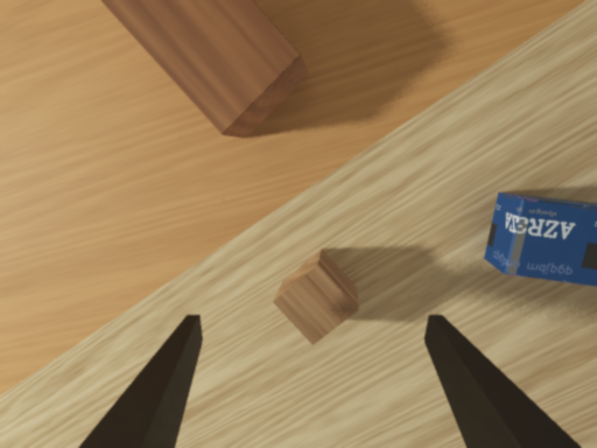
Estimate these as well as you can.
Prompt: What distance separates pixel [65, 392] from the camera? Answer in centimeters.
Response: around 21.5 centimeters

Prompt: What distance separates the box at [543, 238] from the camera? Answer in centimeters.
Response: around 14.2 centimeters

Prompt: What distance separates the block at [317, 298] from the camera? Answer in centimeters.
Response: around 15.5 centimeters

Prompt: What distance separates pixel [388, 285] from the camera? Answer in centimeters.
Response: around 17.7 centimeters

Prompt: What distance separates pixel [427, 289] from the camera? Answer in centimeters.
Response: around 17.5 centimeters

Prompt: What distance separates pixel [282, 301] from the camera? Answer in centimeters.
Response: around 15.7 centimeters

